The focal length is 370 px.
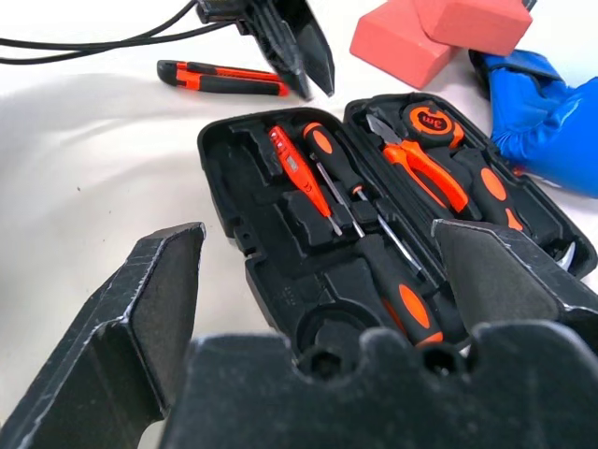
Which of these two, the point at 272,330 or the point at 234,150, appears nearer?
the point at 272,330

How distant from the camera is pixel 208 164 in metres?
0.285

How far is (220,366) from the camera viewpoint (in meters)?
0.046

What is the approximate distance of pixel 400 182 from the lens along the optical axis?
30.4 centimetres

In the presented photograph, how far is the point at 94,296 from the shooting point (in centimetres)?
6.1

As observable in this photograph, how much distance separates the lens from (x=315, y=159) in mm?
315

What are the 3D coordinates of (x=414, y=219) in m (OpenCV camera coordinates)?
(0.089, -0.001, 0.284)

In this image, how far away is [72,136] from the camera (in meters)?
0.298

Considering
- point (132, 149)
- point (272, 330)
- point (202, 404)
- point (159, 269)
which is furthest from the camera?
point (132, 149)

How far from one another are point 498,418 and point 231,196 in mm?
254

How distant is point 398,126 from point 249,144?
14.6 cm

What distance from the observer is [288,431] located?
39mm

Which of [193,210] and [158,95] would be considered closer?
[193,210]

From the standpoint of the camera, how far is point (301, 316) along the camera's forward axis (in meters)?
0.226

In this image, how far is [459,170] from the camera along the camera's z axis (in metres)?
0.330

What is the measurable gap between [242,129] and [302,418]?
0.293 metres

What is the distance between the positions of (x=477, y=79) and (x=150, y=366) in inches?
21.34

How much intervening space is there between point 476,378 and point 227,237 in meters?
0.227

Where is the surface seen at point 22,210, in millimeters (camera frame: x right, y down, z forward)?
(-188, -7, 250)

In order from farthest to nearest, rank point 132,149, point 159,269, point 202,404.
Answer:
point 132,149 → point 159,269 → point 202,404

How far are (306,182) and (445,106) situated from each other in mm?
193

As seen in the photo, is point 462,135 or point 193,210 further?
point 462,135

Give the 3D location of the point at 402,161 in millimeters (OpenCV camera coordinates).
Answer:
(89, -51, 318)
